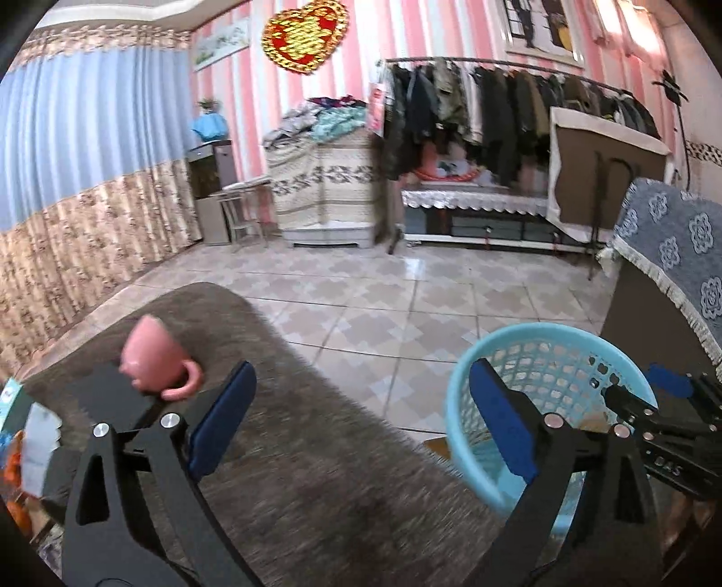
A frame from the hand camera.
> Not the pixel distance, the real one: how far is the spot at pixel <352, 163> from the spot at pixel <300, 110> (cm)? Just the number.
61
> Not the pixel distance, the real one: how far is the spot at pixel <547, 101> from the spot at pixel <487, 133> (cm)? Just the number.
51
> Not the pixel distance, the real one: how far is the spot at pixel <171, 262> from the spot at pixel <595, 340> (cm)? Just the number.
292
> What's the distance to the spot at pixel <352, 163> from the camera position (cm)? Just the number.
172
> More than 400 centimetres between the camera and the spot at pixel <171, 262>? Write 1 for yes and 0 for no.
0
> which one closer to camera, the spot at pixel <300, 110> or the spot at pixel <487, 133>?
spot at pixel <487, 133>
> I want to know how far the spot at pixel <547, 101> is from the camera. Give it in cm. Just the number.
113
